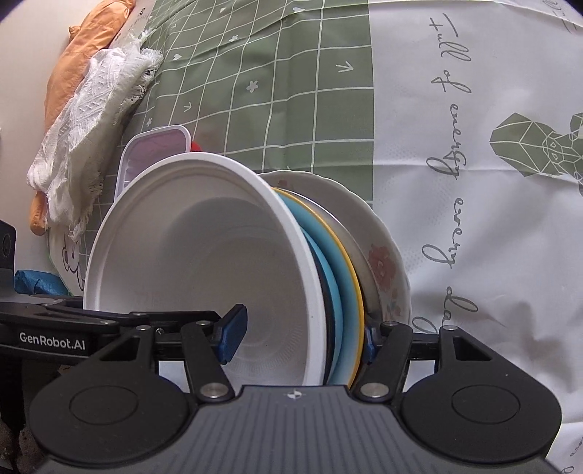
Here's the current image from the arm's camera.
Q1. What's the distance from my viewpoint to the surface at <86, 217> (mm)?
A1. Roughly 394 mm

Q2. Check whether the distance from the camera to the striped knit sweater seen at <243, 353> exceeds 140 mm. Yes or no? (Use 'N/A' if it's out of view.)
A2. N/A

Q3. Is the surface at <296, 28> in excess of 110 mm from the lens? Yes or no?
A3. Yes

